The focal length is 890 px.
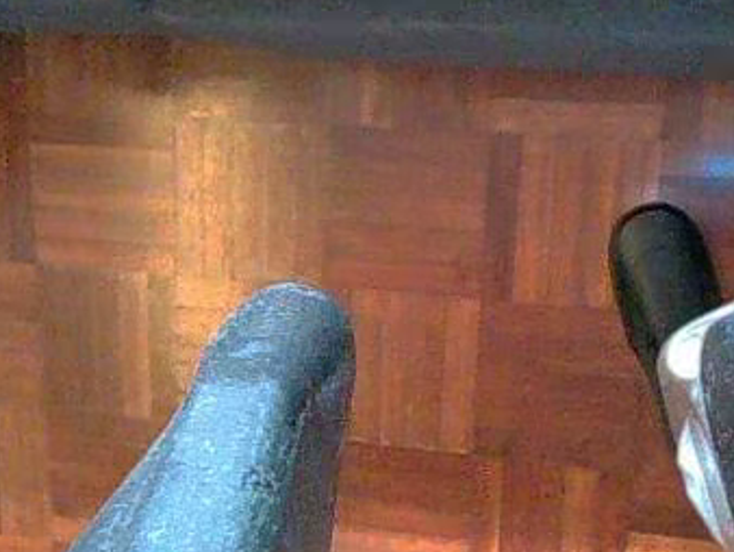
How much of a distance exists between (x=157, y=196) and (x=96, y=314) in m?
0.119

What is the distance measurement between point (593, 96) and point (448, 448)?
30.1 cm

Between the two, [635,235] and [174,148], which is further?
[174,148]

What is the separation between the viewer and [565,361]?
0.672 m

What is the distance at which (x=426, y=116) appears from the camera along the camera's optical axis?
67.4 cm

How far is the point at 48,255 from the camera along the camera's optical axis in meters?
0.784

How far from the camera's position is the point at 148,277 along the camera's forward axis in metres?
0.762

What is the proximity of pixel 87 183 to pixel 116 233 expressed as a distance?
0.047 m

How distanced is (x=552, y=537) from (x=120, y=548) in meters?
0.687

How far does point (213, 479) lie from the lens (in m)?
0.065

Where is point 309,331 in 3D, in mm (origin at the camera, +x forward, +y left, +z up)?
(87, 5, -5)

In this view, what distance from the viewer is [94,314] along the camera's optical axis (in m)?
0.782

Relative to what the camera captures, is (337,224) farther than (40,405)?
No

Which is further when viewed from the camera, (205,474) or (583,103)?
(583,103)

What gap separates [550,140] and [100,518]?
0.616 meters

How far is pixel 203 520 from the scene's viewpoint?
62mm

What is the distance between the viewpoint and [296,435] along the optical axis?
72 mm

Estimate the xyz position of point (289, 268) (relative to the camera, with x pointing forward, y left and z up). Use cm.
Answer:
(72.6, 6.1, 0.7)

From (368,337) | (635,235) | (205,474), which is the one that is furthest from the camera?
(368,337)

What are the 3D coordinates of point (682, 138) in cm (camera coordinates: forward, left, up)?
(62.4, -23.2, 10.2)

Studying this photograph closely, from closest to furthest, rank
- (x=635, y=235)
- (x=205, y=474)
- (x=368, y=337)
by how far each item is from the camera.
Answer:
(x=205, y=474)
(x=635, y=235)
(x=368, y=337)

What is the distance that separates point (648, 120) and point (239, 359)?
1.973 feet

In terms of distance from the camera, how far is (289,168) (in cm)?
71.2
